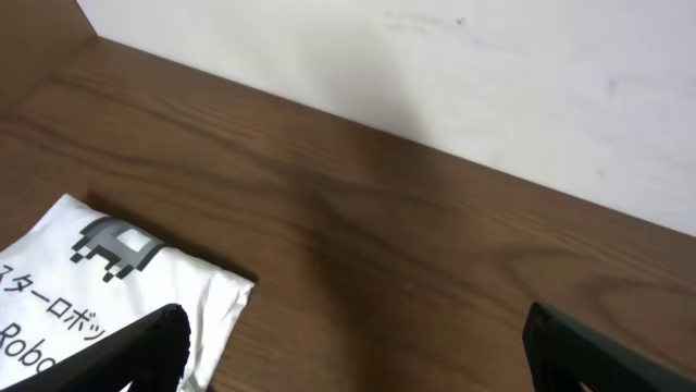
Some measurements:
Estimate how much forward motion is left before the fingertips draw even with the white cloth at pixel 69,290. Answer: About 14.9 centimeters, forward only.
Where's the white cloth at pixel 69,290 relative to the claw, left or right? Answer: Hmm, left.
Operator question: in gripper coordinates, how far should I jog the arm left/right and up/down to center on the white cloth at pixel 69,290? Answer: Go 22.6 centimeters left and 12.0 centimeters down.
